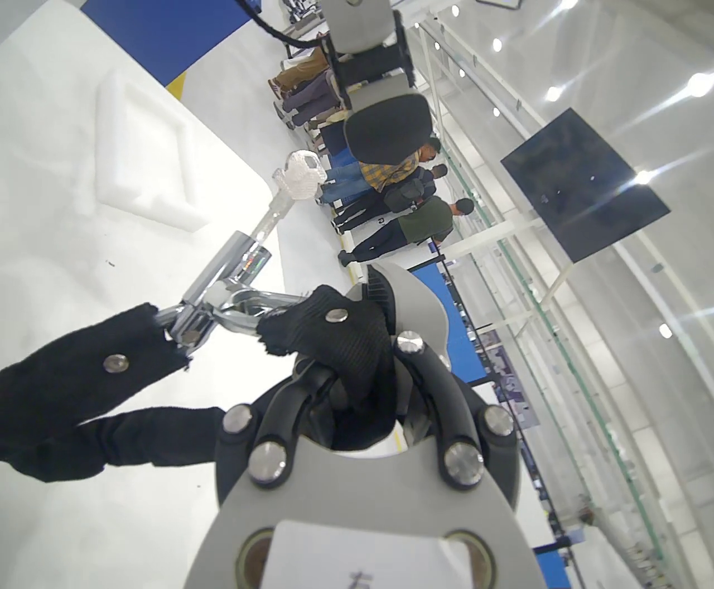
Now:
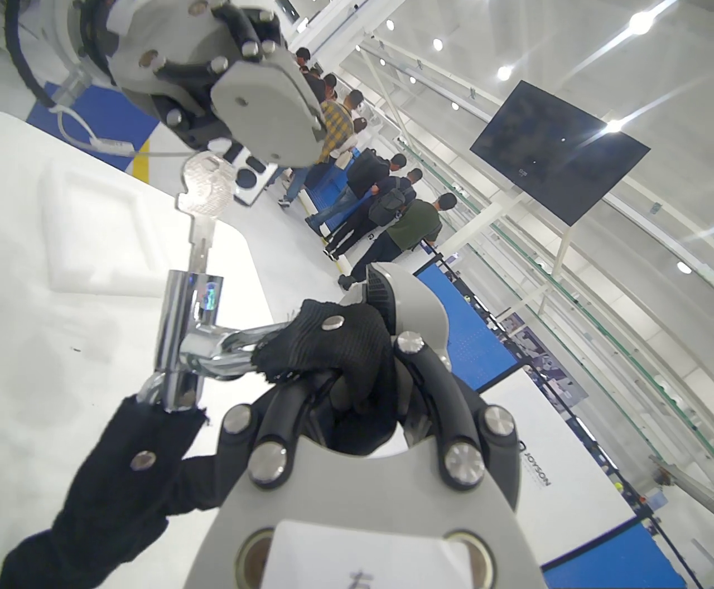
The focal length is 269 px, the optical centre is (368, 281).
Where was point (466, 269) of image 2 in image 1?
[460, 275]
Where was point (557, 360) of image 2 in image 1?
[521, 383]
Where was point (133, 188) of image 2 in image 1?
[183, 117]
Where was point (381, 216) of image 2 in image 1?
[396, 203]
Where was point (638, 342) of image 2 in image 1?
[601, 388]
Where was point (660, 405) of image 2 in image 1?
[603, 451]
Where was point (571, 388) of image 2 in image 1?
[526, 413]
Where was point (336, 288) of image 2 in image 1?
[335, 261]
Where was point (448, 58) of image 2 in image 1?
[504, 62]
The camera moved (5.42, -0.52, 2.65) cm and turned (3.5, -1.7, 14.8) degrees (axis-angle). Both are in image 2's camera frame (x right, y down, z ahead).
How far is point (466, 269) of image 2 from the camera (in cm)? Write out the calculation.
In image 1: (460, 275)
Lens distortion: small
Without the rotation = (460, 275) rotated by (-3.5, 1.7, -14.8) degrees = (466, 267)
Parallax in y = 267 − 269 = -2 px, too small to triangulate
Depth ≈ 444.2 cm
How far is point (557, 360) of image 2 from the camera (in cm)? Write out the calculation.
In image 1: (521, 383)
Lens distortion: small
Without the rotation = (521, 383) rotated by (-3.5, 1.7, -14.8) degrees = (559, 358)
Parallax in x = 559 − 557 = 2 px, too small to triangulate
Depth ≈ 420.8 cm
